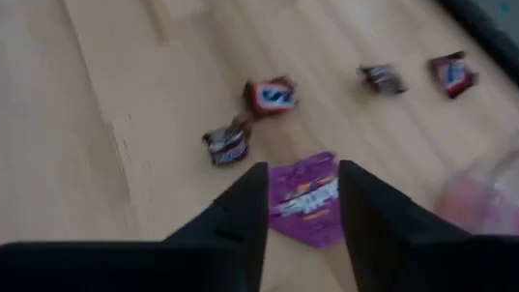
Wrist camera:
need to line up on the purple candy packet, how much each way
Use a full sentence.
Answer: Pointing the fingers straight at the purple candy packet calls for a shift of 2.0 cm to the right and 9.6 cm down.
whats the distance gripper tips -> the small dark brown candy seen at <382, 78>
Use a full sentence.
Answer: Measured from the fingertips, the small dark brown candy seen at <382, 78> is 21.2 cm away.
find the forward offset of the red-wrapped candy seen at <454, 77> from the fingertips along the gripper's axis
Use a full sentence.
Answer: The approach-axis offset between the TCP and the red-wrapped candy seen at <454, 77> is 20.4 cm.
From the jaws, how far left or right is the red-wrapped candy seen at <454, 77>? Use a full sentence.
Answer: Centering the tool tip on the red-wrapped candy seen at <454, 77> calls for a sideways translation of 17.3 cm to the right.
